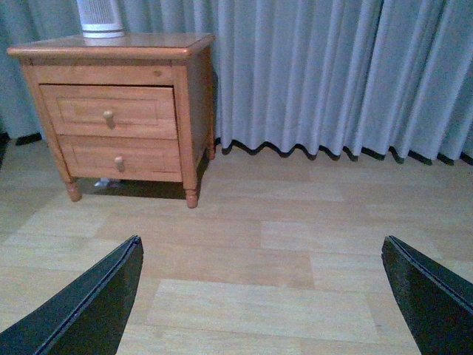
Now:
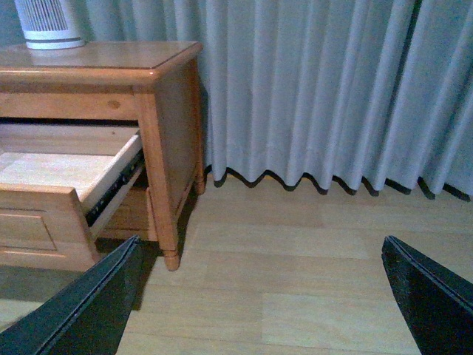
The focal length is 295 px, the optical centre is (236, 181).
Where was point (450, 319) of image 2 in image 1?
on the gripper
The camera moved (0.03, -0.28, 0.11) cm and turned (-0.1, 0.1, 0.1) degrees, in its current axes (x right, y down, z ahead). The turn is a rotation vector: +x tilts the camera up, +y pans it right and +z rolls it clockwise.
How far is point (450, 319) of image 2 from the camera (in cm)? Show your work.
In image 1: it moves with the camera, so can't triangulate
Depth ≈ 7.3 cm
